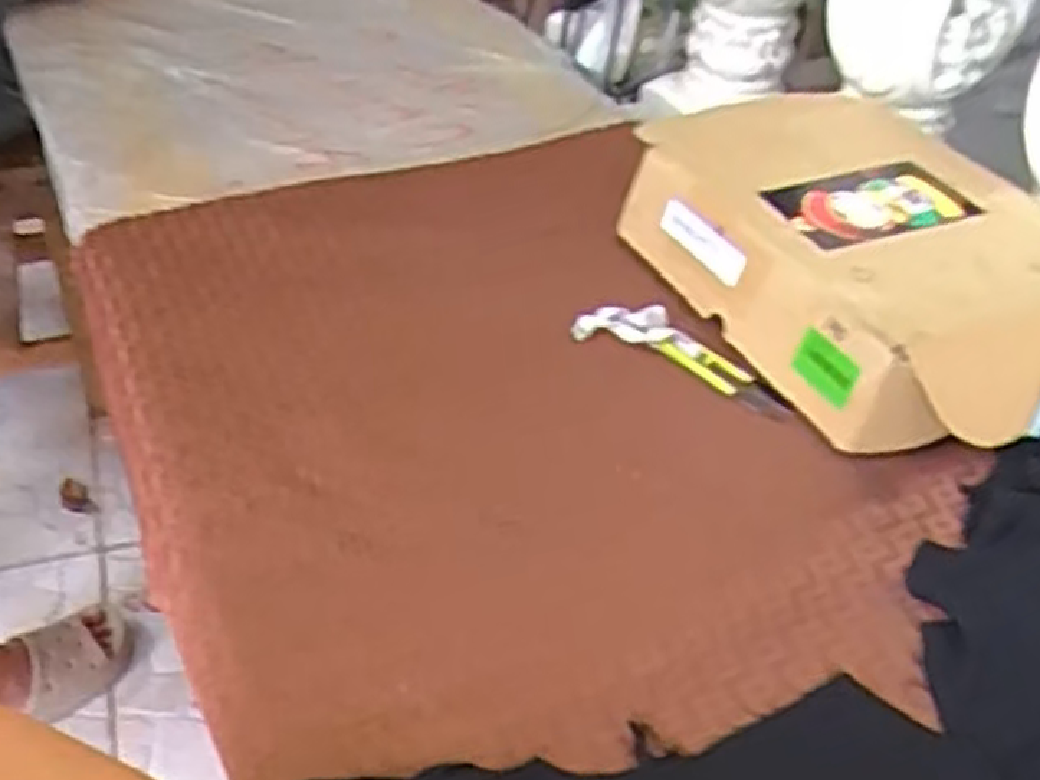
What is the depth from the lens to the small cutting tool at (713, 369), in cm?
67.6
